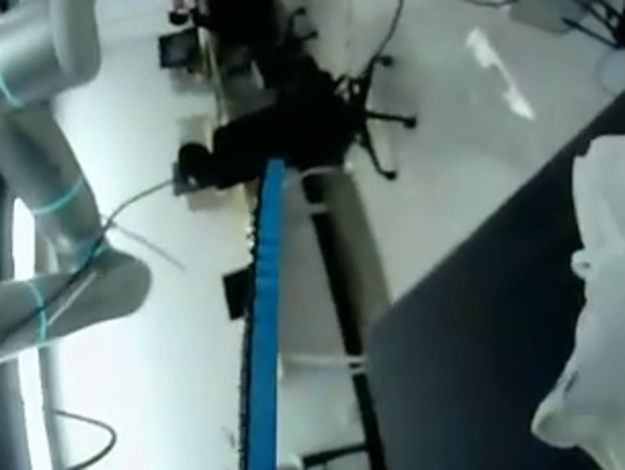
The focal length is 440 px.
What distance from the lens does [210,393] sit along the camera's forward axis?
2.92m

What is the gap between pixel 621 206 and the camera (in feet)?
0.70

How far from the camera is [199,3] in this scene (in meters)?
4.09

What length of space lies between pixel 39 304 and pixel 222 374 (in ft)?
8.91

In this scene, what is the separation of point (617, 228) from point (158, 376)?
10.453 feet

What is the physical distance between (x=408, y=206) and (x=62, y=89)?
199.9cm

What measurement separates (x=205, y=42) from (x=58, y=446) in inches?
149.72

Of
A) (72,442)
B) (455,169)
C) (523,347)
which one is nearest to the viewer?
(523,347)

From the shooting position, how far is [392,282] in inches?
101.41

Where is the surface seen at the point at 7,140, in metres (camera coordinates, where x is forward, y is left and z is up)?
(0.401, 0.337, 0.132)

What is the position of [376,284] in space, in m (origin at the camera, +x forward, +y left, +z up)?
(2.845, -0.422, -0.316)

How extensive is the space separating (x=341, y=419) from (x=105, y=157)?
10.097 feet

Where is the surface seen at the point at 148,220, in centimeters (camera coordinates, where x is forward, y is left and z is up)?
(342.6, 134.0, 16.1)

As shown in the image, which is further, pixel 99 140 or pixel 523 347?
pixel 99 140

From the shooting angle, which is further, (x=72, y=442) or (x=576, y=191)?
(x=72, y=442)

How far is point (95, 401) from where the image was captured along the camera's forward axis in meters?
2.79

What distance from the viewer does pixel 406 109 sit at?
2080 mm

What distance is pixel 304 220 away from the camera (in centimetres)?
371.5

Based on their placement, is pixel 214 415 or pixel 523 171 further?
pixel 214 415

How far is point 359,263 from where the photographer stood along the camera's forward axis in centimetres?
310.6

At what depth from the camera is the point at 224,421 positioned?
284.7 centimetres

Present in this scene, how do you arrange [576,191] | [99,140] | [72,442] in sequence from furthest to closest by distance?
[99,140]
[72,442]
[576,191]

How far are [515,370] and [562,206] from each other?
0.614 feet
